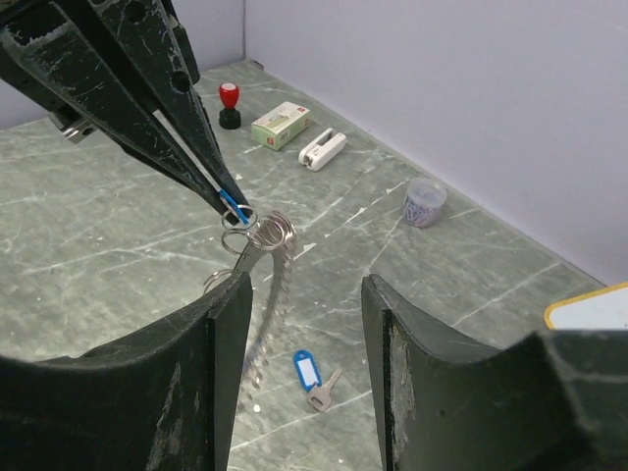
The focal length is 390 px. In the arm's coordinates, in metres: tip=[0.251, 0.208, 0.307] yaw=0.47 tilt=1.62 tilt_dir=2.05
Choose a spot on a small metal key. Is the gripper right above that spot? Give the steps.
Small metal key: at (319, 396)
Going straight down, the gripper lands at: (278, 457)
Error right in the picture ≈ 0.040 m
Error up in the picture ≈ 0.058 m
Picture right, in the arm's axes = (cos(yaw), sin(yaw)) = (cos(0.47), sin(0.47)) = (0.892, 0.453)
Picture up, in the arm's axes = (-sin(yaw), cos(yaw)) = (-0.453, 0.892)
Move = error right × picture right + error up × picture up = 0.040 × (0.892, 0.453) + 0.058 × (-0.453, 0.892) = (0.009, 0.070) m
New position = tip + move = (0.251, 0.208) + (0.009, 0.070) = (0.260, 0.278) m
Distance to move = √(0.009² + 0.070²) = 0.071 m
Lined up (within 0.02 m)? 0.071 ≥ 0.02, so no
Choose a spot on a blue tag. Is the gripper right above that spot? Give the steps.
Blue tag: at (230, 201)
Going straight down, the gripper lands at: (278, 457)
Error right in the picture ≈ -0.040 m
Error up in the picture ≈ 0.051 m
Picture right, in the arm's axes = (cos(yaw), sin(yaw)) = (cos(0.47), sin(0.47)) = (0.892, 0.453)
Picture up, in the arm's axes = (-sin(yaw), cos(yaw)) = (-0.453, 0.892)
Move = error right × picture right + error up × picture up = -0.040 × (0.892, 0.453) + 0.051 × (-0.453, 0.892) = (-0.059, 0.027) m
New position = tip + move = (0.251, 0.208) + (-0.059, 0.027) = (0.192, 0.235) m
Distance to move = √((-0.059)² + 0.027²) = 0.065 m
Lined up (within 0.02 m)? 0.065 ≥ 0.02, so no
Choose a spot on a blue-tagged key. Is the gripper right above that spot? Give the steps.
Blue-tagged key: at (306, 367)
Going straight down, the gripper lands at: (278, 457)
Error right in the picture ≈ 0.024 m
Error up in the picture ≈ 0.090 m
Picture right, in the arm's axes = (cos(yaw), sin(yaw)) = (cos(0.47), sin(0.47)) = (0.892, 0.453)
Picture up, in the arm's axes = (-sin(yaw), cos(yaw)) = (-0.453, 0.892)
Move = error right × picture right + error up × picture up = 0.024 × (0.892, 0.453) + 0.090 × (-0.453, 0.892) = (-0.019, 0.091) m
New position = tip + move = (0.251, 0.208) + (-0.019, 0.091) = (0.232, 0.299) m
Distance to move = √((-0.019)² + 0.091²) = 0.093 m
Lined up (within 0.02 m)? 0.093 ≥ 0.02, so no
